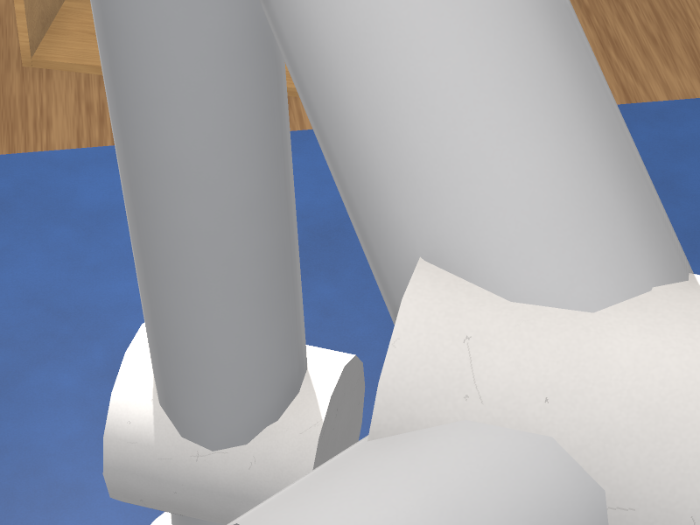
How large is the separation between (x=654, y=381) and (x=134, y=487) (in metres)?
0.374

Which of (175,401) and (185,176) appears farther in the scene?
(175,401)

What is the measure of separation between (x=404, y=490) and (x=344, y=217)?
0.643 m

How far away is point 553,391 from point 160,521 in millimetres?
447

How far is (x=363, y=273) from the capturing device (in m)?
0.898

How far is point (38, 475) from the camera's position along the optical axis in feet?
2.607

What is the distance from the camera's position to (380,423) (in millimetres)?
305

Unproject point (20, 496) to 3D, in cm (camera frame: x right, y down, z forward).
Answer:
(-14.0, 9.9, 78.5)

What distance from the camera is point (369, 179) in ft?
1.075

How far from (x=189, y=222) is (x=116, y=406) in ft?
0.369

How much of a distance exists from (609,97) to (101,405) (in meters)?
0.526

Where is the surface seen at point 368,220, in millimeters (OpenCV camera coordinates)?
(3, -8, 330)

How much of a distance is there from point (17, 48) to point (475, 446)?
2.215m

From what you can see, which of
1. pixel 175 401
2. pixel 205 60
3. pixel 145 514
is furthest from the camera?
pixel 145 514

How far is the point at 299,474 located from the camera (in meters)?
0.623

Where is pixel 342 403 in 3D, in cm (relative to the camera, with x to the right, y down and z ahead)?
(-0.3, 5.0, 64.8)

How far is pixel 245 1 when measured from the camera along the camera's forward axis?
1.636 feet

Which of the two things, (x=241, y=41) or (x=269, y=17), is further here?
(x=241, y=41)

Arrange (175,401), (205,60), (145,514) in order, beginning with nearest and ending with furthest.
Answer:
(205,60) < (175,401) < (145,514)

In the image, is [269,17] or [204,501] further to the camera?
[204,501]

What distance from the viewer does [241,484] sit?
0.631 m

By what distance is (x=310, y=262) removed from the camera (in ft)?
2.966

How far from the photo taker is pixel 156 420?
0.635 meters
